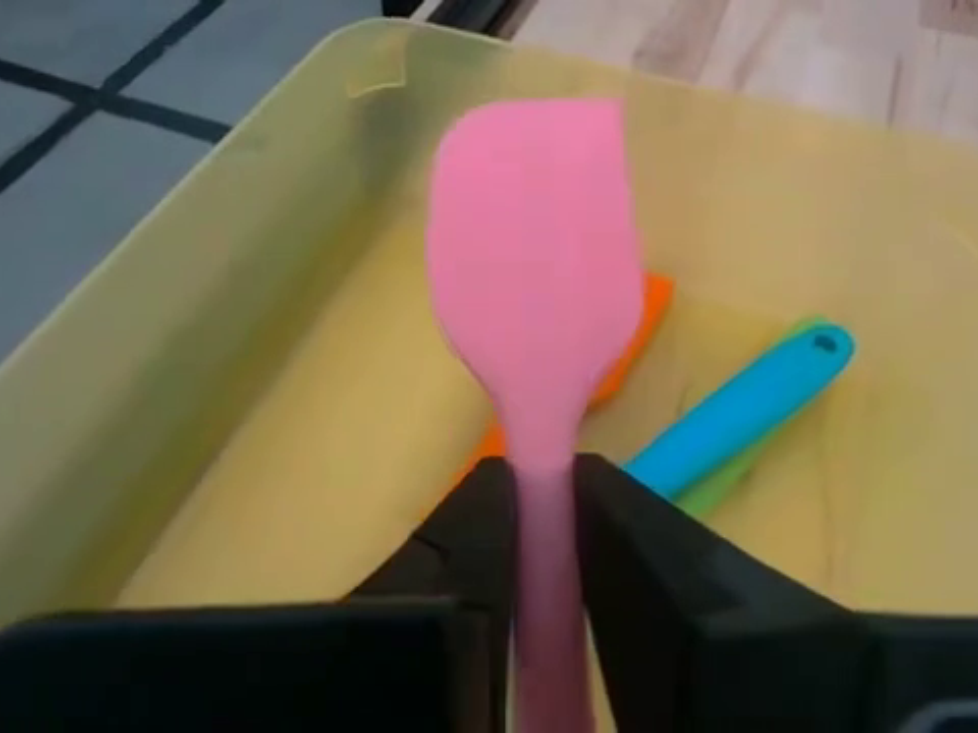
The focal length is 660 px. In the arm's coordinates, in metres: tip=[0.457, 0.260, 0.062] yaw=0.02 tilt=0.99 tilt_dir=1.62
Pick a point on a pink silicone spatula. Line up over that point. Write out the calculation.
Pink silicone spatula: at (530, 288)
Where the gripper would land: (554, 488)
Gap right in the picture: about -0.004 m
Gap up in the picture: about 0.018 m
Picture right, in the arm's axes = (cos(yaw), sin(yaw)) = (cos(0.02), sin(0.02)) = (1.000, 0.020)
Picture up, in the arm's axes = (-sin(yaw), cos(yaw)) = (-0.020, 1.000)
Move = gap right * picture right + gap up * picture up = -0.004 * (1.000, 0.020) + 0.018 * (-0.020, 1.000) = (-0.004, 0.018) m
Goal = tip + move = (0.457, 0.260) + (-0.004, 0.018) = (0.453, 0.278) m
Distance to move = sqrt((-0.004)^2 + 0.018^2) = 0.018 m
Lined up before the move (within 0.02 m)? 0.018 < 0.02, so yes
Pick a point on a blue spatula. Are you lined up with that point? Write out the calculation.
Blue spatula: at (734, 410)
Where the gripper would land: (554, 488)
Gap right in the picture: about 0.047 m
Gap up in the picture: about 0.038 m
Picture right, in the arm's axes = (cos(yaw), sin(yaw)) = (cos(0.02), sin(0.02)) = (1.000, 0.020)
Picture up, in the arm's axes = (-sin(yaw), cos(yaw)) = (-0.020, 1.000)
Move = gap right * picture right + gap up * picture up = 0.047 * (1.000, 0.020) + 0.038 * (-0.020, 1.000) = (0.046, 0.039) m
Goal = tip + move = (0.457, 0.260) + (0.046, 0.039) = (0.503, 0.299) m
Distance to move = sqrt(0.046^2 + 0.039^2) = 0.060 m
Lined up (within 0.02 m)? 0.060 >= 0.02, so no
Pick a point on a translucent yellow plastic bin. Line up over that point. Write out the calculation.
Translucent yellow plastic bin: at (145, 430)
Where the gripper would land: (554, 488)
Gap right in the picture: about -0.099 m
Gap up in the picture: about 0.035 m
Picture right, in the arm's axes = (cos(yaw), sin(yaw)) = (cos(0.02), sin(0.02)) = (1.000, 0.020)
Picture up, in the arm's axes = (-sin(yaw), cos(yaw)) = (-0.020, 1.000)
Move = gap right * picture right + gap up * picture up = -0.099 * (1.000, 0.020) + 0.035 * (-0.020, 1.000) = (-0.100, 0.033) m
Goal = tip + move = (0.457, 0.260) + (-0.100, 0.033) = (0.357, 0.293) m
Distance to move = sqrt((-0.100)^2 + 0.033^2) = 0.105 m
Lined up before the move (within 0.02 m)? 0.105 >= 0.02, so no
